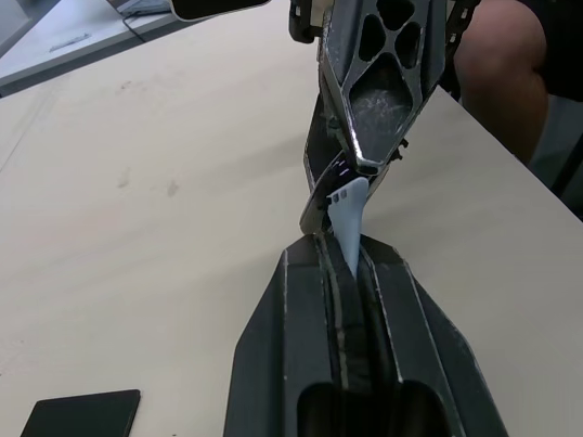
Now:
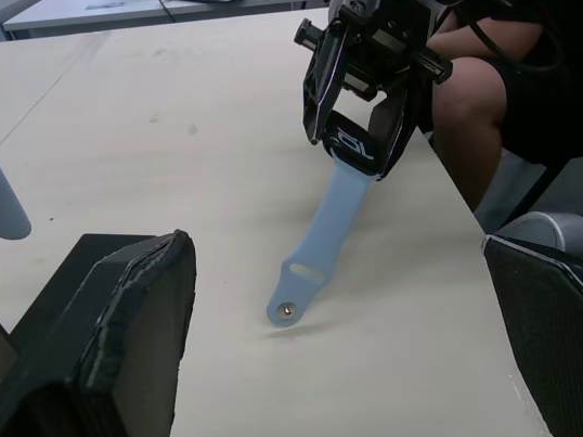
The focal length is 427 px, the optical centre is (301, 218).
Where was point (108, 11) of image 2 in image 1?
[73, 47]
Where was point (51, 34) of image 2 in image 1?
[20, 87]
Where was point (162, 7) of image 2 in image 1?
[127, 28]
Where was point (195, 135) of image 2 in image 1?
[176, 196]
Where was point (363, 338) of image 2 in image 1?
out of view
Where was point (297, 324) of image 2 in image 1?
out of view
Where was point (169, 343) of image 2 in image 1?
on the gripper
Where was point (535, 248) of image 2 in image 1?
on the gripper
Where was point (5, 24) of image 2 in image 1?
out of view
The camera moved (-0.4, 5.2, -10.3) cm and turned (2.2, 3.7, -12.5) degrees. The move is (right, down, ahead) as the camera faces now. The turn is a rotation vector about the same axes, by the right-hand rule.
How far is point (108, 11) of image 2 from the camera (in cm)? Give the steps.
Same point in image 1: (73, 47)
Lens distortion: small
With the camera's turn undone = (73, 47) rotated by (-2.2, -3.7, 12.5) degrees = (83, 11)
Parallax in x = 83 − 108 = -25 px
Pixels from centre = 83 − 301 = -218 px
Depth = (focal length × move right − pixels from centre × move ahead) ÷ parallax = (427 × (-0.4) − (-218) × (-10.3)) ÷ (-25) = (-170.8 − 2245.4) ÷ (-25) = -2416.2 ÷ (-25) = 96.6 cm
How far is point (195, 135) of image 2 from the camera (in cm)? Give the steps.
Same point in image 1: (176, 196)
Lens distortion: small
With the camera's turn undone = (176, 196) rotated by (-2.2, -3.7, 12.5) degrees = (152, 182)
Parallax in y = 182 − 135 = 47 px
Pixels from centre = 182 − 218 = -36 px
Depth = (focal length × move down − pixels from centre × move ahead) ÷ parallax = (427 × 5.2 − (-36) × (-10.3)) ÷ 47 = (2220.4 − 370.8) ÷ 47 = 1849.6 ÷ 47 = 39.4 cm
